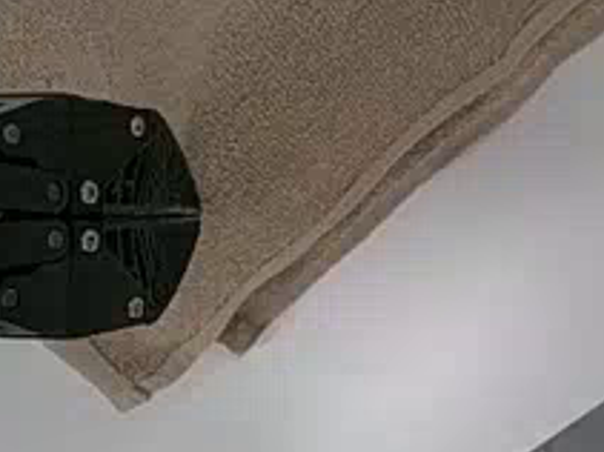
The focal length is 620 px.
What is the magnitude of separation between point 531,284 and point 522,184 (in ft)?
0.18

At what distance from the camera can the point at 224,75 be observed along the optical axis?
25.9cm

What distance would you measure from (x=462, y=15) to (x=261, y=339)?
0.579ft

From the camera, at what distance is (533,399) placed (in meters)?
0.32

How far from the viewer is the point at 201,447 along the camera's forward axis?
33.8 centimetres

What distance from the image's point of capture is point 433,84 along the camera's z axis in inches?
9.85

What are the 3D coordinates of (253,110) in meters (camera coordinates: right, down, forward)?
(-0.019, -0.048, 0.262)

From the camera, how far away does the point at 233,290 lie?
0.961 ft

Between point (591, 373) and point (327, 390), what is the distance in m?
0.14

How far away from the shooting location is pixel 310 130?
262 mm

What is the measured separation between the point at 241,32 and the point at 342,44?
4.0cm

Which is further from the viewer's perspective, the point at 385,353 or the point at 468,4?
the point at 385,353

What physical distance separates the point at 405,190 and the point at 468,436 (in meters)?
0.15

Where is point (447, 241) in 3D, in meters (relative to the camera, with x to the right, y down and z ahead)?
(0.069, 0.007, 0.288)

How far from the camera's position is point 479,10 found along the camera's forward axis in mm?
238

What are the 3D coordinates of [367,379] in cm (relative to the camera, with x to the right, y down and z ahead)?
(3.4, 7.8, 31.9)

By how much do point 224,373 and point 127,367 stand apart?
0.04m

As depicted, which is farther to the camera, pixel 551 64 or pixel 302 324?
pixel 302 324

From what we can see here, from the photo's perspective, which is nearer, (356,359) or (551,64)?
(551,64)

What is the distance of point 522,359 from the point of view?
0.31m

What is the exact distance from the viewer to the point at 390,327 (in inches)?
12.07
